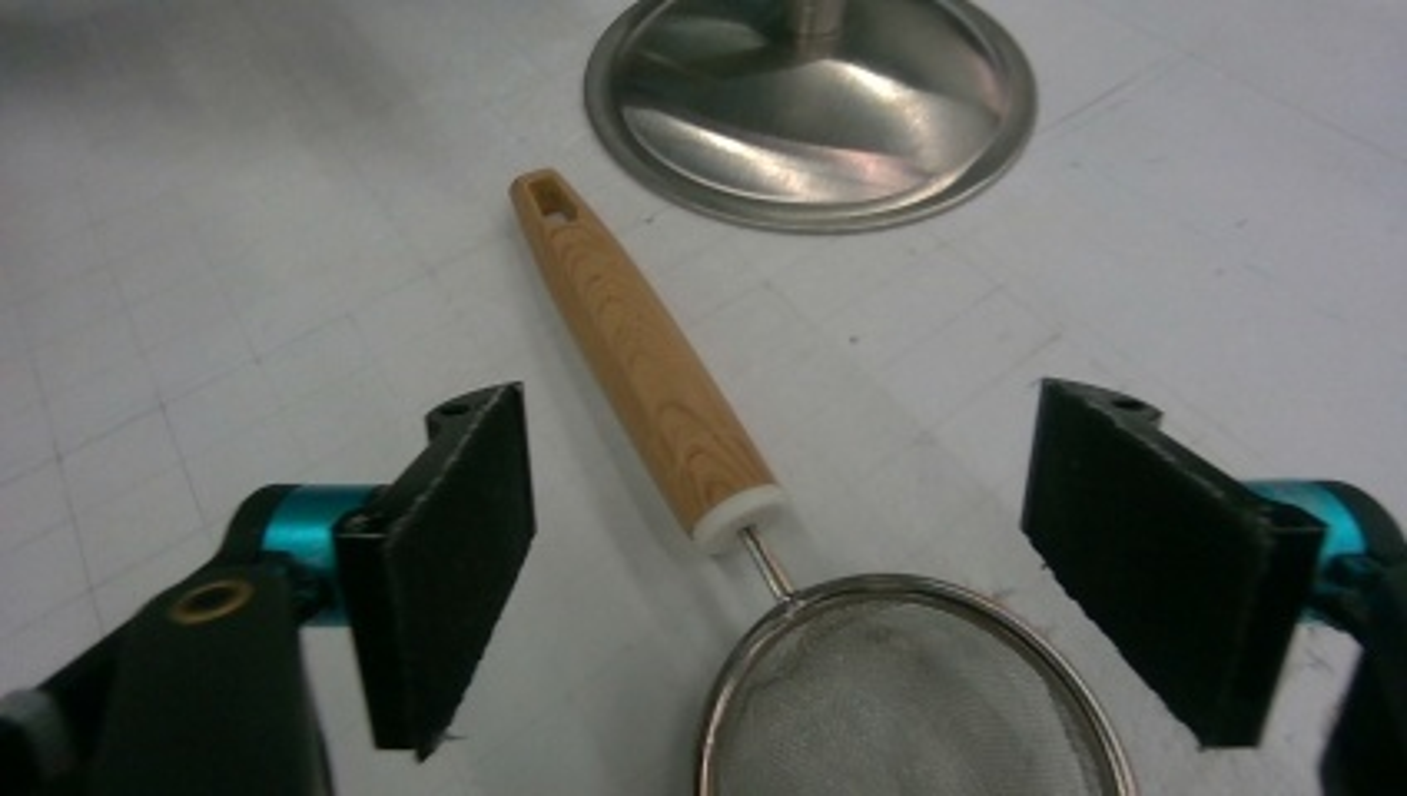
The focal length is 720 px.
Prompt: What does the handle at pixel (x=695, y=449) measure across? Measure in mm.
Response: 21

